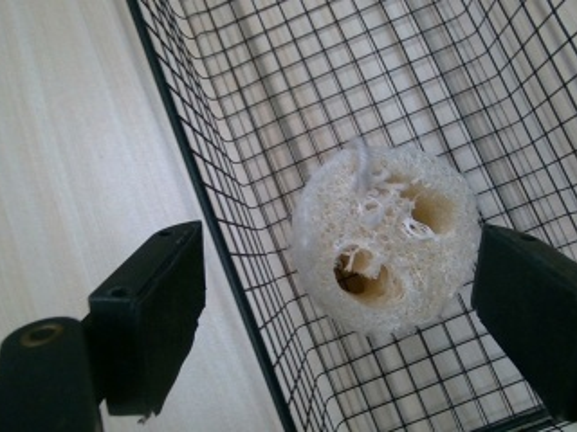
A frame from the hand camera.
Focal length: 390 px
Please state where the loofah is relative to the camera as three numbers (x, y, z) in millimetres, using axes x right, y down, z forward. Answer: [27, 6, 125]
